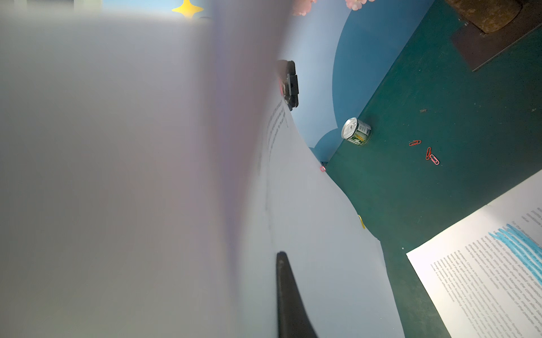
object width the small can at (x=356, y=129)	9.2 centimetres
